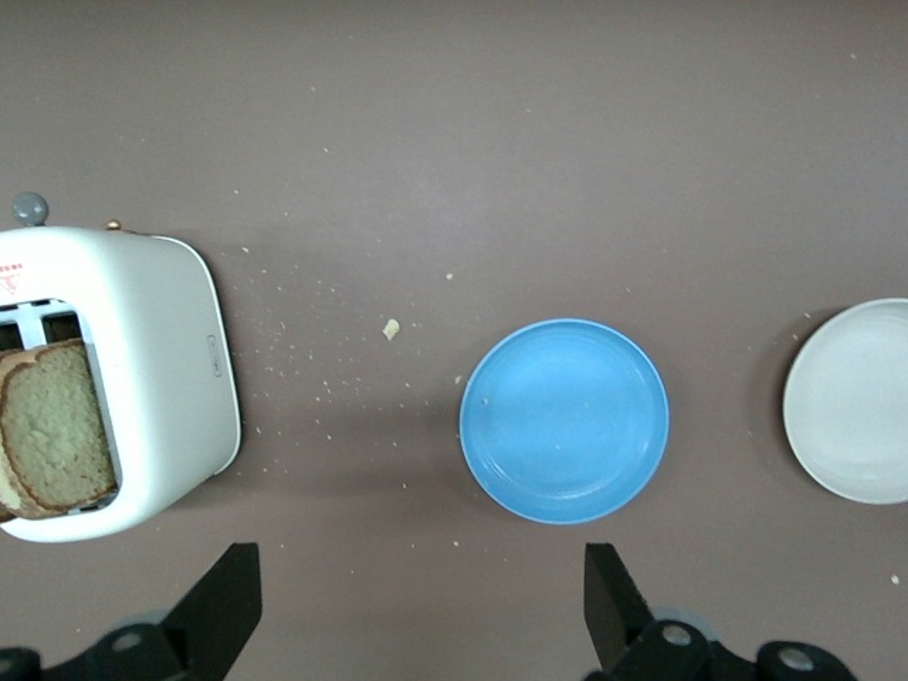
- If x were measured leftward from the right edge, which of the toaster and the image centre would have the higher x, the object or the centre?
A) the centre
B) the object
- B) the object
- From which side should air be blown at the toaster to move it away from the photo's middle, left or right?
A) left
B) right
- B) right
